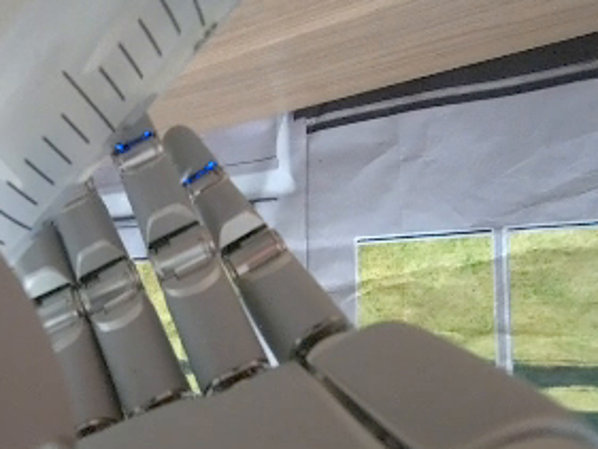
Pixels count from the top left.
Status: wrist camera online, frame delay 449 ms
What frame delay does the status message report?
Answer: 449 ms
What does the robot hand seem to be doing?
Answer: Handling a clear, marked container
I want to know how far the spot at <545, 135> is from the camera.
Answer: 49.4 centimeters
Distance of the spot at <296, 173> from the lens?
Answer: 53.9 centimeters
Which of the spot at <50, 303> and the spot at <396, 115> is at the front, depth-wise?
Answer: The spot at <50, 303>
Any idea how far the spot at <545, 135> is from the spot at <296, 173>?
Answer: 20.6 centimeters
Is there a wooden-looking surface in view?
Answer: Yes, at the top
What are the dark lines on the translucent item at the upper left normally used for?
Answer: Lines like these are normally used for reading off a measurement.
